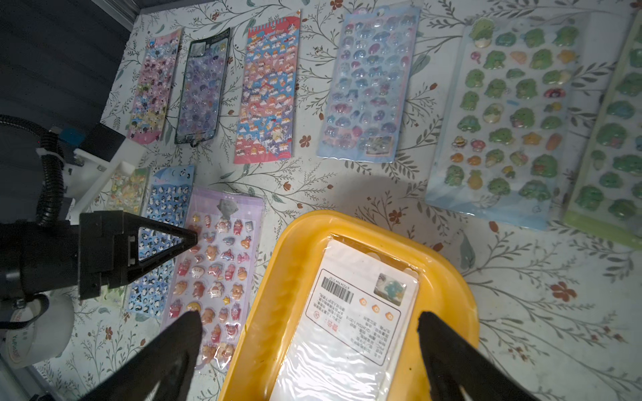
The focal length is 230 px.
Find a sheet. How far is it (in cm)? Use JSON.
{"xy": [361, 312], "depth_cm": 22.4}
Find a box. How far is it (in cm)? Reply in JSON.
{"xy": [298, 236], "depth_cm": 22.2}
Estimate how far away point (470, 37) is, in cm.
24.5
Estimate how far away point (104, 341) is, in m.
0.363
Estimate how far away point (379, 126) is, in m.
0.261
